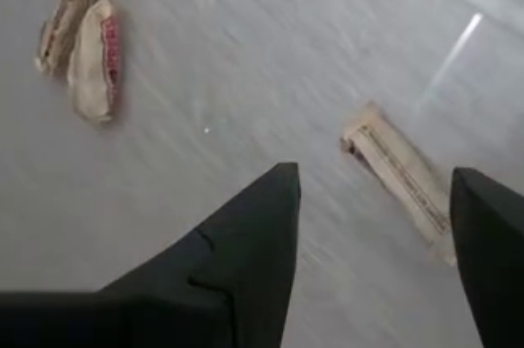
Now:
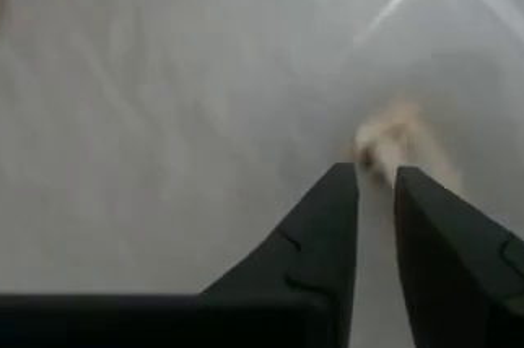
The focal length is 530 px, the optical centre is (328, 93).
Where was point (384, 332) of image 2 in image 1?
[388, 264]
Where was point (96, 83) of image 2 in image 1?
[189, 140]
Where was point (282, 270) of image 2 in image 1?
on the gripper
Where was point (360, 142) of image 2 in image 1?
[345, 139]
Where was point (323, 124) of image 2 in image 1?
[326, 136]
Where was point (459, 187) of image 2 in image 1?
[415, 158]
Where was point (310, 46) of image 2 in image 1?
[310, 89]
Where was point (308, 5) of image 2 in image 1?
[305, 65]
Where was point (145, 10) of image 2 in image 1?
[211, 88]
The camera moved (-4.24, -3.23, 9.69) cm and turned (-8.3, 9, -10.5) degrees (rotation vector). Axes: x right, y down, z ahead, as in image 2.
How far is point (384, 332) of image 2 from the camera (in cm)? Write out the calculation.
Match in image 1: (388, 264)
Lens distortion: small
Without the rotation = (388, 264) rotated by (8.3, -9, 10.5) degrees = (280, 183)
Shift in y = 183 - 332 = -149 px
Pixels from centre = 183 - 93 = 90 px
Depth = (focal length * move down - pixels from centre * move ahead) / shift = (530 * (-3.23) - 90 * 9.69) / (-149) = (-1711.9 - 872.1) / (-149) = -2584 / (-149) = 17.3 cm
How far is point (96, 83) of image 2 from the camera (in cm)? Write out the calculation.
Match in image 1: (189, 140)
Lens distortion: small
Without the rotation = (189, 140) rotated by (8.3, -9, 10.5) degrees = (96, 28)
Shift in y = 28 - 83 = -55 px
Pixels from centre = 28 - 93 = -65 px
Depth = (focal length * move down - pixels from centre * move ahead) / shift = (530 * (-3.23) - (-65) * 9.69) / (-55) = (-1711.9 - (-629.85)) / (-55) = -1082.05 / (-55) = 19.7 cm
